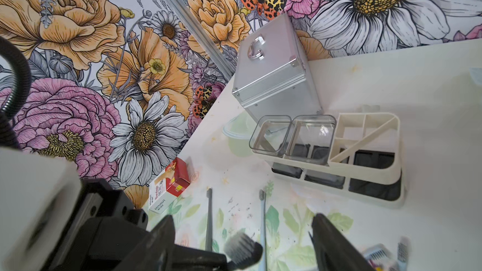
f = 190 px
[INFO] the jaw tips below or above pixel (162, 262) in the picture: Above.
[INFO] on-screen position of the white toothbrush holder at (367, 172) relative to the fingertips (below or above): Above.
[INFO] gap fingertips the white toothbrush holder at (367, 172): 8.0 in.
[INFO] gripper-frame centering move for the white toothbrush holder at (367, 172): Right 6.0 in, then down 2.8 in.
